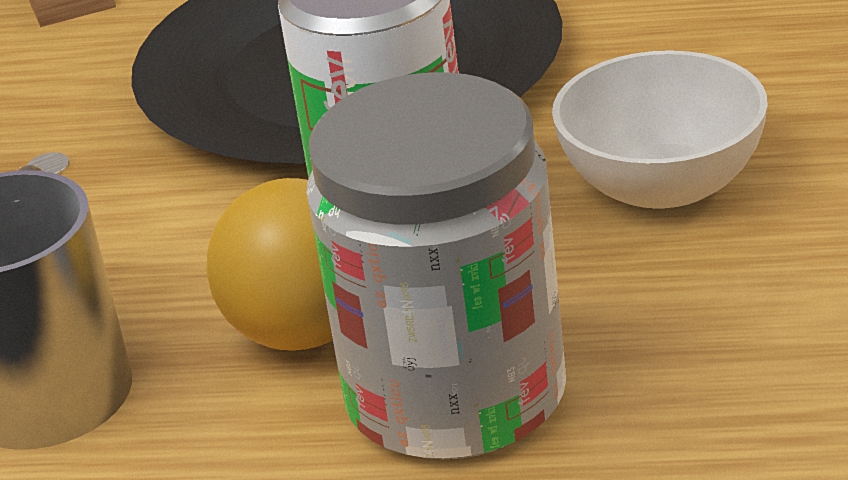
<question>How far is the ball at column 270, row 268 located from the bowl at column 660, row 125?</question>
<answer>Roughly 214 millimetres</answer>
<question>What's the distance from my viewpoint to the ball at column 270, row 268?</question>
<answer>Roughly 722 millimetres</answer>
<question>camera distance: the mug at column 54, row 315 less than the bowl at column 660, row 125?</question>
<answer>Yep</answer>
